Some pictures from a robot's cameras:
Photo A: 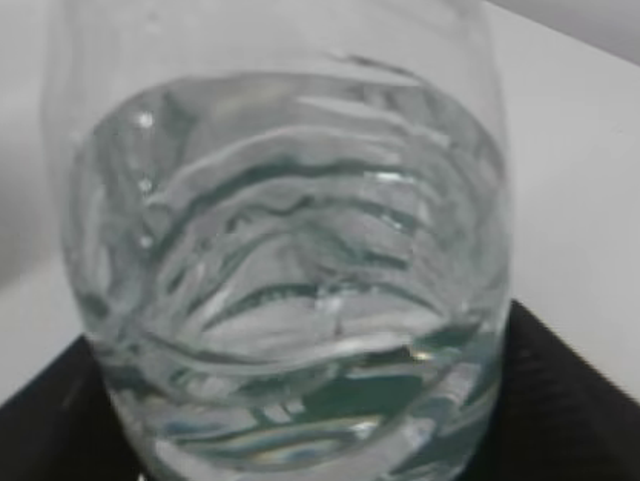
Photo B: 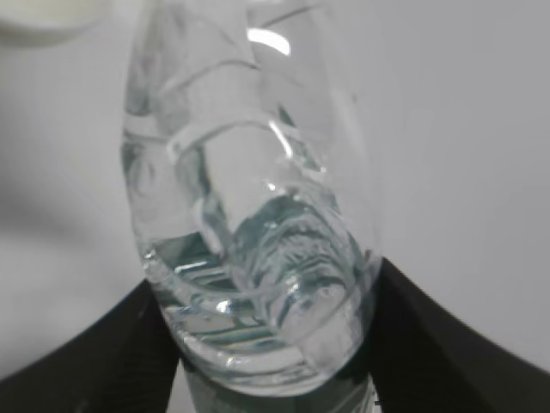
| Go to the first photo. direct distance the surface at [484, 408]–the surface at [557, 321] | 13.2 centimeters |
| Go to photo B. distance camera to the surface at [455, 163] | 36.3 centimeters |
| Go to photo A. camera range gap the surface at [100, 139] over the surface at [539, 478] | 19.0 centimeters |
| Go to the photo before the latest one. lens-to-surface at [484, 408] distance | 10.9 centimeters |
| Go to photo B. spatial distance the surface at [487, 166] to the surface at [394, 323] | 30.5 centimeters |
